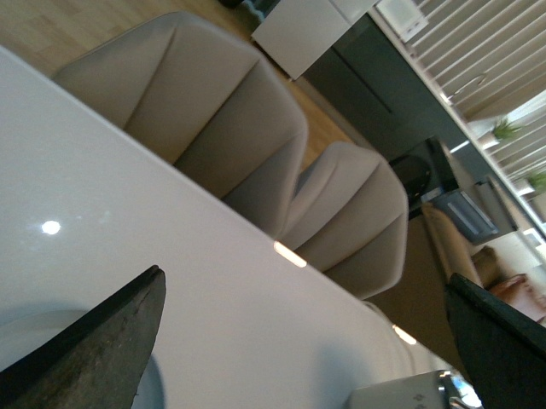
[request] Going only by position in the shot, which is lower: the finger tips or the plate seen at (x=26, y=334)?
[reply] The plate seen at (x=26, y=334).
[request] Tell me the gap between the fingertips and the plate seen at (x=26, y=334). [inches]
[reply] 13.5 in.
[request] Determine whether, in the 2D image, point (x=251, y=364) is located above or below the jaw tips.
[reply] Below.
